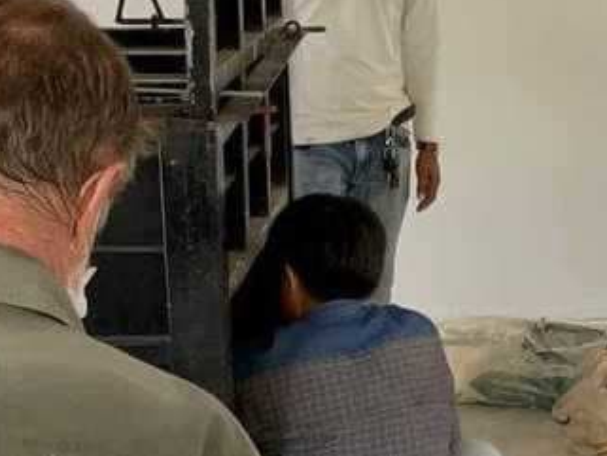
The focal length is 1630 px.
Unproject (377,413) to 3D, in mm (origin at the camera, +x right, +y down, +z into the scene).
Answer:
(128, 322, 2815)

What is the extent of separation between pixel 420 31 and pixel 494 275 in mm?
1588

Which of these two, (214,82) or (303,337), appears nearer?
(214,82)

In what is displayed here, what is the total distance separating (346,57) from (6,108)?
281cm

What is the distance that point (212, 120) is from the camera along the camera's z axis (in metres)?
2.28

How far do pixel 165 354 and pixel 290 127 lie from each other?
1.21 meters

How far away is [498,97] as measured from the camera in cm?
550

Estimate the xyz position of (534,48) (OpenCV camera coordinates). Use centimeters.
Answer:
(77, -60, 545)

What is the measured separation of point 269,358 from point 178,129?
0.65 meters

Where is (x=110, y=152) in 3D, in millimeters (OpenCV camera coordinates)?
(-164, -64, 1393)

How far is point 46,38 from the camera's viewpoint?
1365mm

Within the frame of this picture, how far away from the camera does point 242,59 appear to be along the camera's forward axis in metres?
2.69

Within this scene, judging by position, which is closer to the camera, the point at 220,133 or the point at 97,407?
the point at 97,407

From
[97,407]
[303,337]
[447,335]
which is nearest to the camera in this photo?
[97,407]

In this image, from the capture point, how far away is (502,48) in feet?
17.9

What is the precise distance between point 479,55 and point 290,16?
154 cm

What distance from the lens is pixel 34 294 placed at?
1293mm

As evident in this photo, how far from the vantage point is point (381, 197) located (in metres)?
4.18

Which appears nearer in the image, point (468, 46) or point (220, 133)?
point (220, 133)

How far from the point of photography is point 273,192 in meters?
3.29

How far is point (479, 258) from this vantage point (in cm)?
561

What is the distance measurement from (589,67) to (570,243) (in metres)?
0.61

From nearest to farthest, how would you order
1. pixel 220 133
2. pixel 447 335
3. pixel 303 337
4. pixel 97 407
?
pixel 97 407, pixel 220 133, pixel 303 337, pixel 447 335
